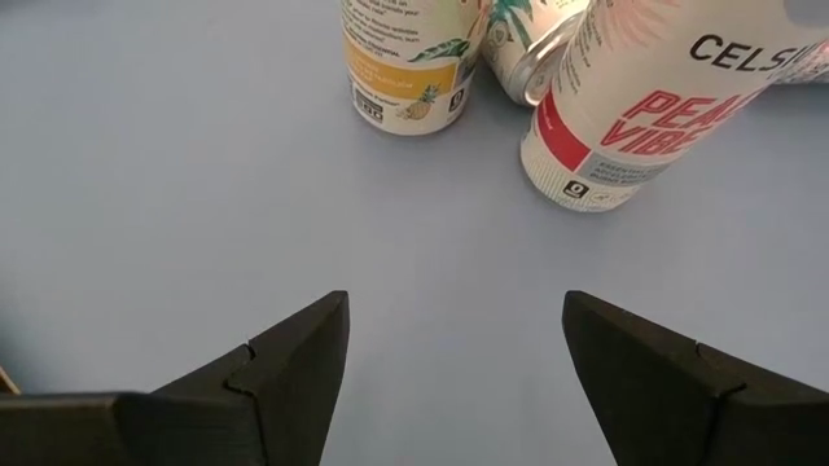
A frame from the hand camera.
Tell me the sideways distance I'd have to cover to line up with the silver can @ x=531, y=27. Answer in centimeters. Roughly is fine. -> right 4
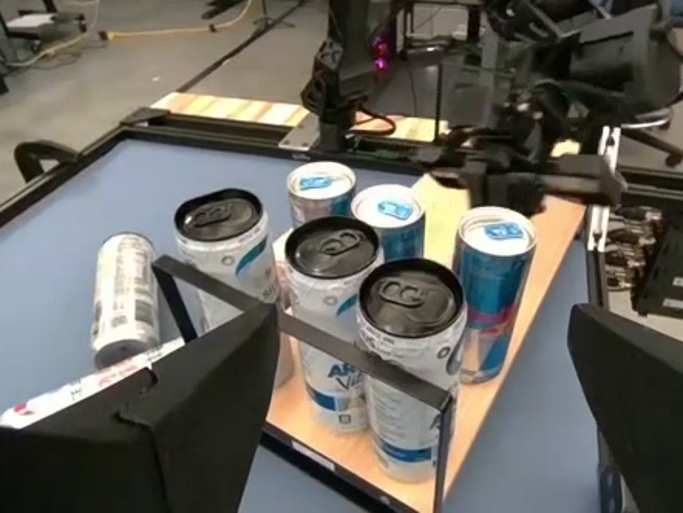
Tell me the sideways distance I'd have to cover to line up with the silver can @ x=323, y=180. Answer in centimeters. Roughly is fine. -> left 5
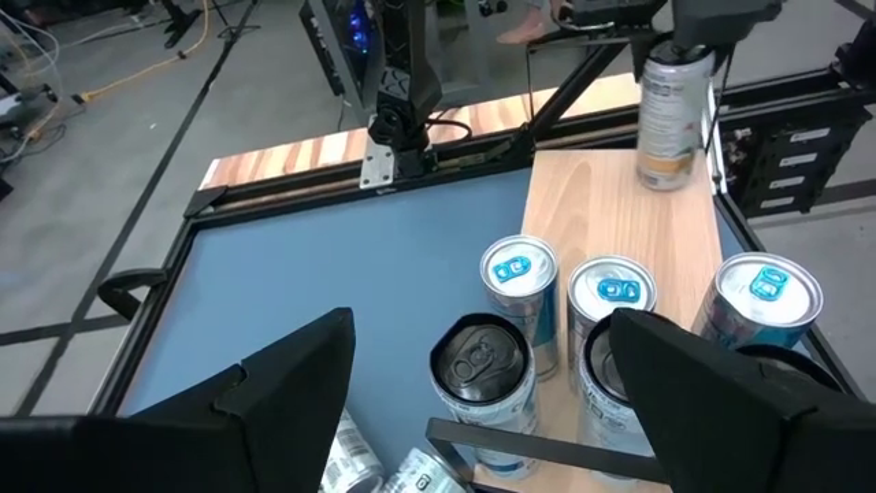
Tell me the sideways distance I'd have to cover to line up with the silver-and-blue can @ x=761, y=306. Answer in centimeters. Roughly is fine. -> right 17
